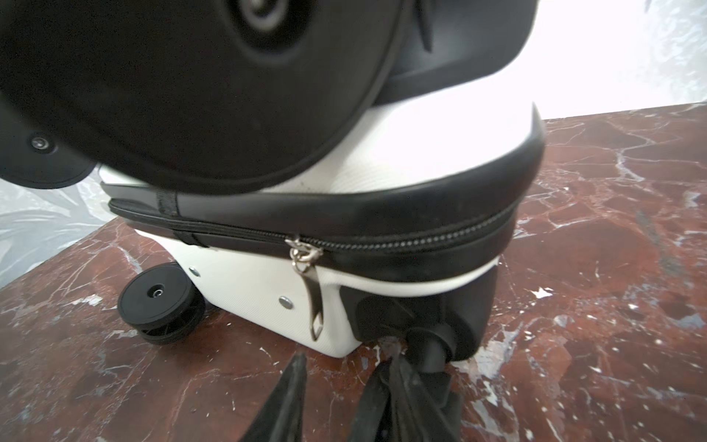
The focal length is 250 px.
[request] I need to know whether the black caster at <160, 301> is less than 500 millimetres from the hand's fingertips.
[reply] Yep
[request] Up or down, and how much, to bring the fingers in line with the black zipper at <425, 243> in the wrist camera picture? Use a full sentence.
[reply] In the end effector frame, the vertical misalignment between the approach axis and the black zipper at <425, 243> is 50 millimetres up.
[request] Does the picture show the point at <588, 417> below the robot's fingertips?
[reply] Yep.
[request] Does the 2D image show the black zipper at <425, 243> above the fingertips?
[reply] Yep.
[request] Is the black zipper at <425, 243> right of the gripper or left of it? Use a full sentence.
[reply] For alignment with the black zipper at <425, 243>, the direction of travel is right.
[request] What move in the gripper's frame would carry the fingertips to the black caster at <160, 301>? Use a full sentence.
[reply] The fingertips will meet the black caster at <160, 301> after a gripper-frame move of 160 millimetres left, 70 millimetres down and 108 millimetres forward.
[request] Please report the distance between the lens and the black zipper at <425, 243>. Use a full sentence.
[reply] By my estimate, the black zipper at <425, 243> is 73 millimetres from the camera.
